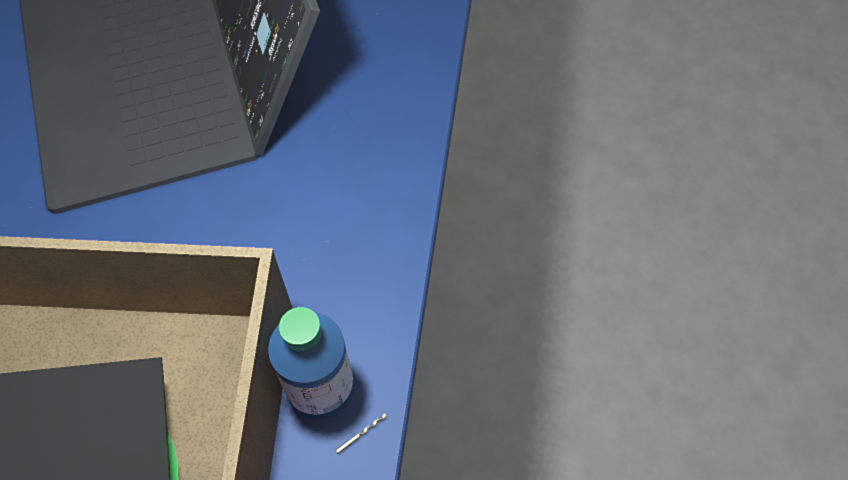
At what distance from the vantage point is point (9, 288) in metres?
0.768

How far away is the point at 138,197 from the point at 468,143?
1.173 m

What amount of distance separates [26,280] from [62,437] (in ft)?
0.532

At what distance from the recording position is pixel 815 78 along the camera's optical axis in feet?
6.672

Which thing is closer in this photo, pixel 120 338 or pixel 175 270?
pixel 175 270

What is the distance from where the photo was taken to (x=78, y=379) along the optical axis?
27.20 inches

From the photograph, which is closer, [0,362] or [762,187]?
[0,362]

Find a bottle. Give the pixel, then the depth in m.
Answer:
[312,363], 0.659 m

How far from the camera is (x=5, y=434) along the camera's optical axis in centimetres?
65.5

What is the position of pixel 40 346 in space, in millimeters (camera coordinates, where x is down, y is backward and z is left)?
(96, -780, 346)

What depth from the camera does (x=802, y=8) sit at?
214.4 cm

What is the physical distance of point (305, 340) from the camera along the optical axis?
25.17 inches

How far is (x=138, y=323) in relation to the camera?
2.591 feet

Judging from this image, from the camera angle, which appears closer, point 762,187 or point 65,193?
point 65,193

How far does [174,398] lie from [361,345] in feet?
0.555

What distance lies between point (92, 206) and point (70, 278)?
134 mm

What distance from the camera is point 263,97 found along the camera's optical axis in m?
0.841

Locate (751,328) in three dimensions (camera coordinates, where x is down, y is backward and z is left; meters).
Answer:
(0.177, -1.722, -0.653)
